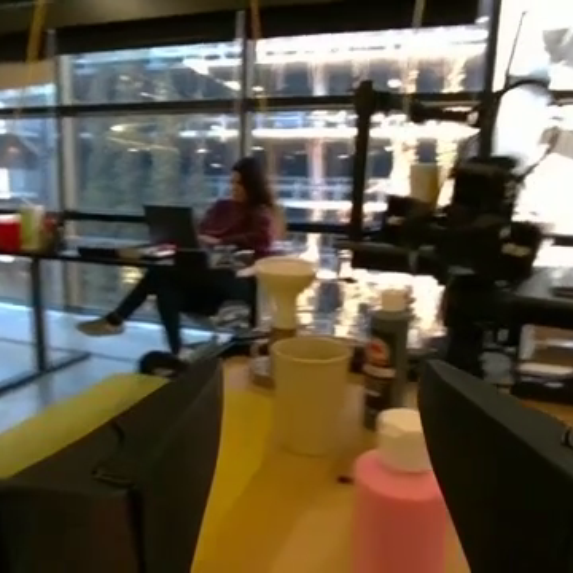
How big is the gap between the gripper tips and the pink bottle? Tell me briefly. Close to 6.5 inches.
Please give the three-axis offset from the jaws to the white cap near [400, 427]. Answer in a sentence. Shift 2.0 inches to the right, 3.6 inches down and 4.5 inches forward.
